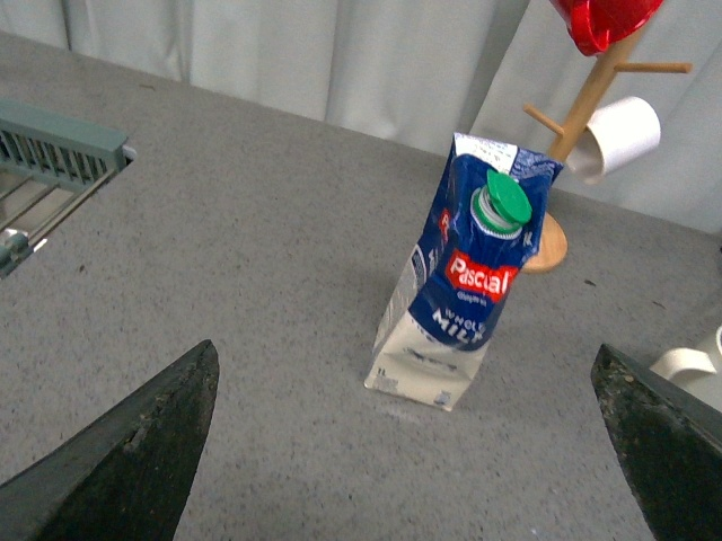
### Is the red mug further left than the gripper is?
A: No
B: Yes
A: No

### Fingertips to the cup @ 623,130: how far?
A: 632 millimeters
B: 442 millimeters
B: 442 millimeters

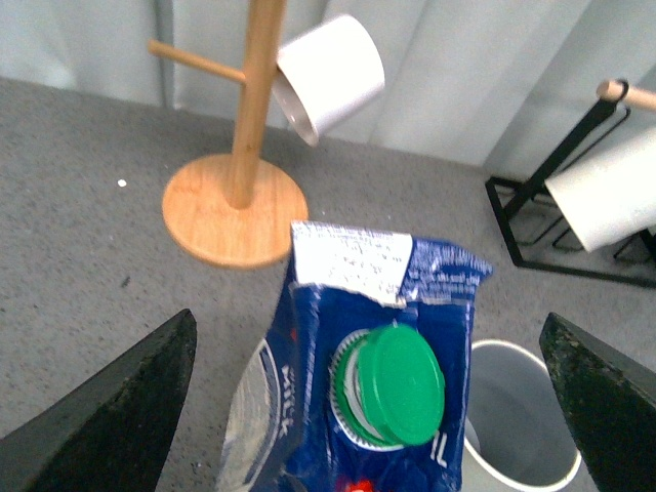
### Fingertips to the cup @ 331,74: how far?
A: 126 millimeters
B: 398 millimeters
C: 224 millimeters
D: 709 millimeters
C: 224 millimeters

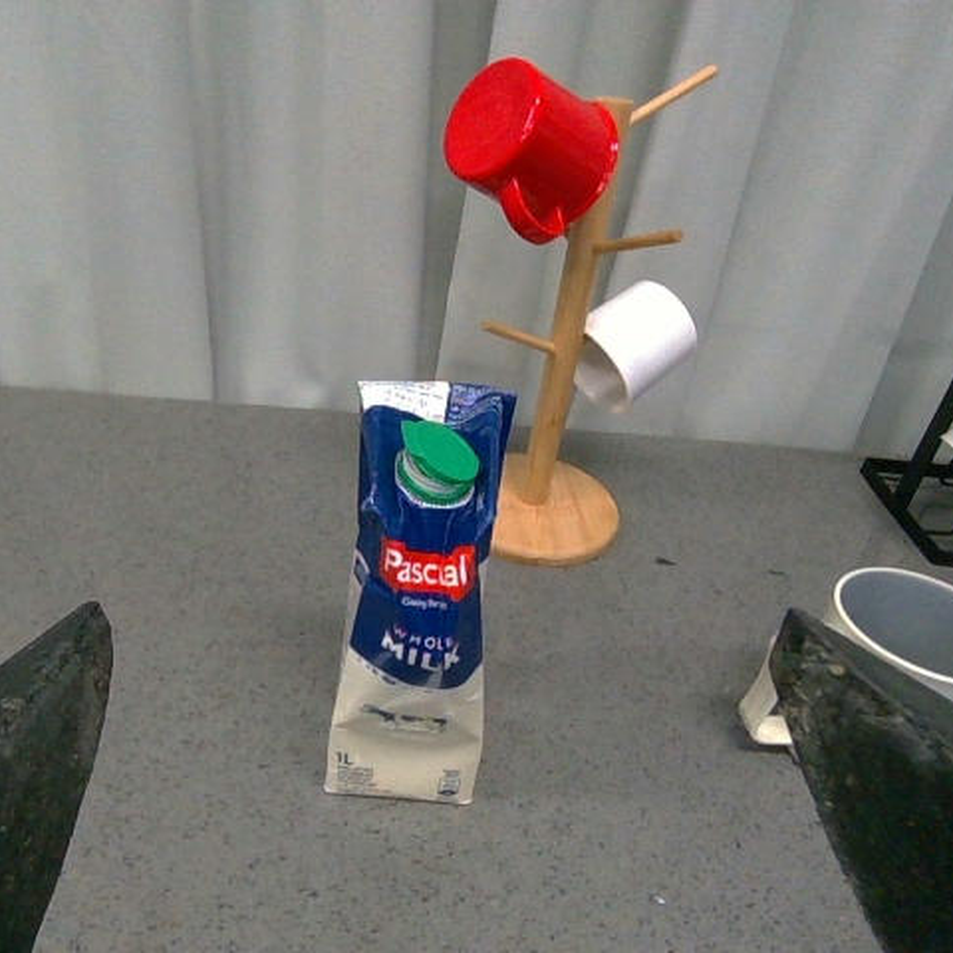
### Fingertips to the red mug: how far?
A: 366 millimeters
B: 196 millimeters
A: 366 millimeters

